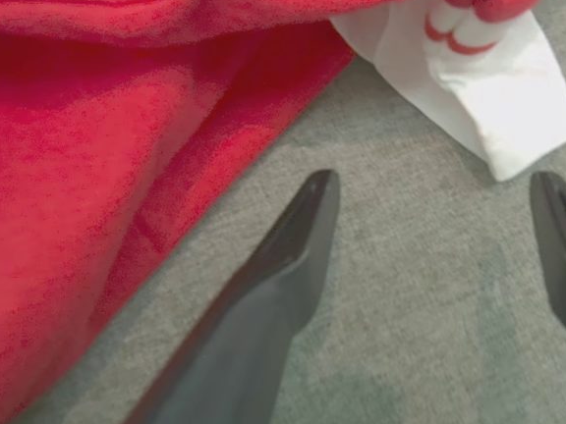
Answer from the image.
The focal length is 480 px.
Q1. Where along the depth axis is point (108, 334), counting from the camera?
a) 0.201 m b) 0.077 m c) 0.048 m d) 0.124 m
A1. d

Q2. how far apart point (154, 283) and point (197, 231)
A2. 0.015 m

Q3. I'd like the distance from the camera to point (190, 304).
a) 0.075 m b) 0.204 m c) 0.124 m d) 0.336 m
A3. c

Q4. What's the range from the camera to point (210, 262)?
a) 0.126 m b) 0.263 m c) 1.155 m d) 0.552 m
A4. a

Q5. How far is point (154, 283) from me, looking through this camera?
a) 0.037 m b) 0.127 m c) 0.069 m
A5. b

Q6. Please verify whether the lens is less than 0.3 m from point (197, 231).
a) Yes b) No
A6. a

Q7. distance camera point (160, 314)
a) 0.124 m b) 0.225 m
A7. a

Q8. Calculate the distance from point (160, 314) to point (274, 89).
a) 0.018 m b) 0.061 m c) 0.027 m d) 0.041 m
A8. b

